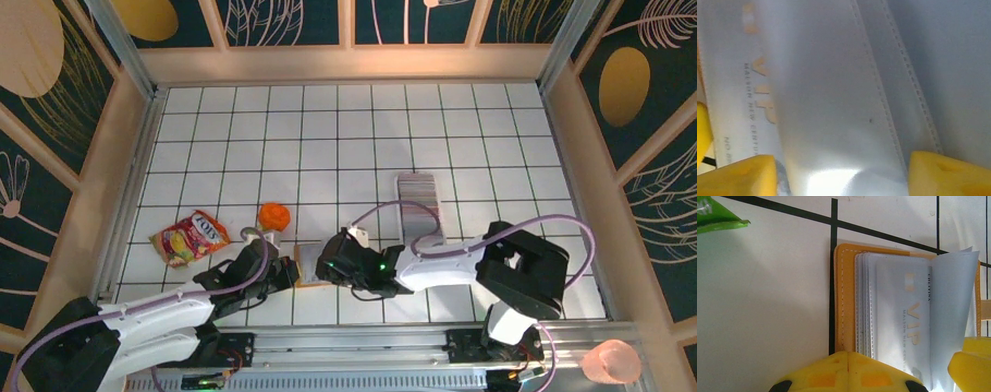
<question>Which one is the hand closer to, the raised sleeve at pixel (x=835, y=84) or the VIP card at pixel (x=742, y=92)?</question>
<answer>raised sleeve</answer>
